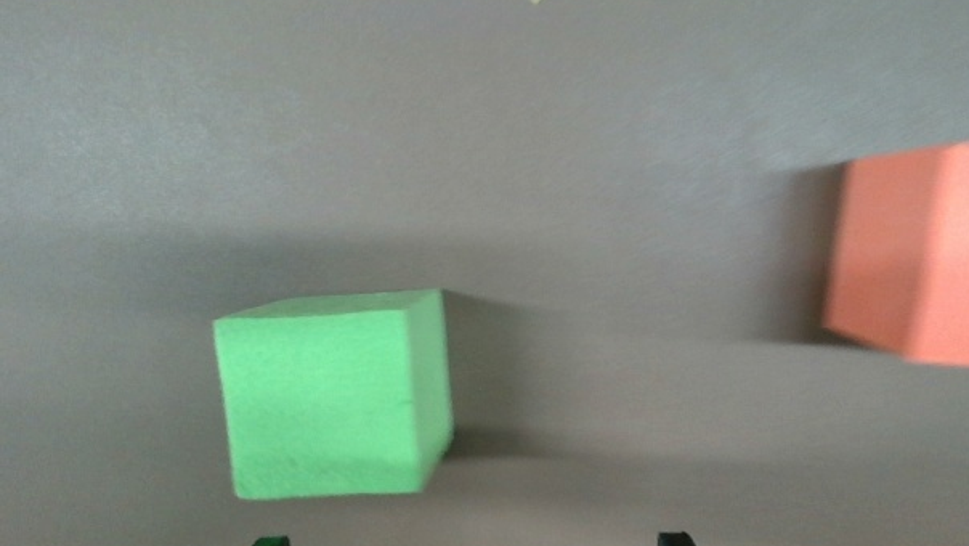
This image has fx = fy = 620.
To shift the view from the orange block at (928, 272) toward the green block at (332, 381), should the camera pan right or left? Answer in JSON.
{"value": "left"}
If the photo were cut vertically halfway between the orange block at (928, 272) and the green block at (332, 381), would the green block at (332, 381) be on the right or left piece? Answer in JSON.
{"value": "left"}
